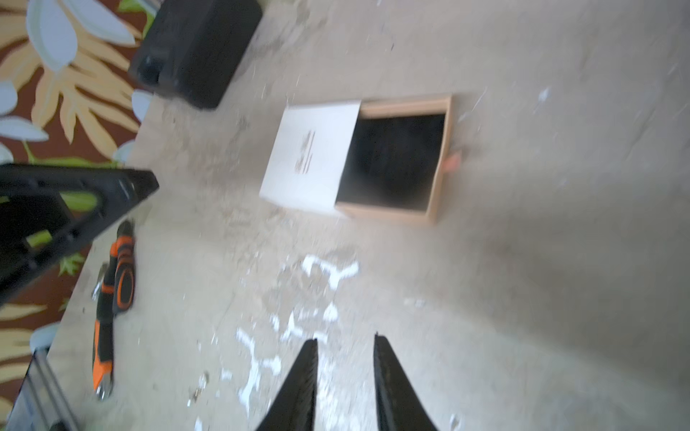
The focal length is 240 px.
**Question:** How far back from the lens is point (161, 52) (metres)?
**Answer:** 0.396 m

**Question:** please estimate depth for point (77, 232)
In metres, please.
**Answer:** 0.117 m

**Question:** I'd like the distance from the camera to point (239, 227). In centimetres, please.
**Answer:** 29.8 cm

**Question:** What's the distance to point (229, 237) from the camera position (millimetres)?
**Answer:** 302 mm

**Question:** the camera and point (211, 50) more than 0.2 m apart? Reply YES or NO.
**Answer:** YES

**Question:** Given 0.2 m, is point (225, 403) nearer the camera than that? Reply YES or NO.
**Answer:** NO

